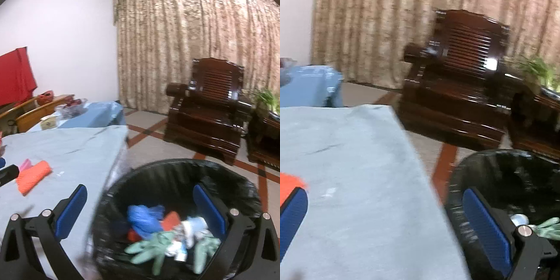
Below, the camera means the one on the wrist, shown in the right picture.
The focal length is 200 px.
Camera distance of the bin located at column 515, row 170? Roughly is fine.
46 centimeters
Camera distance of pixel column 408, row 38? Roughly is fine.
197 centimeters
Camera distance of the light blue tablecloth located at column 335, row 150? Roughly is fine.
39 centimeters
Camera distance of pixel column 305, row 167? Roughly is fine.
33 centimeters
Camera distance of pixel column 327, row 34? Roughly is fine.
205 centimeters
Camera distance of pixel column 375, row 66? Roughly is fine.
218 centimeters
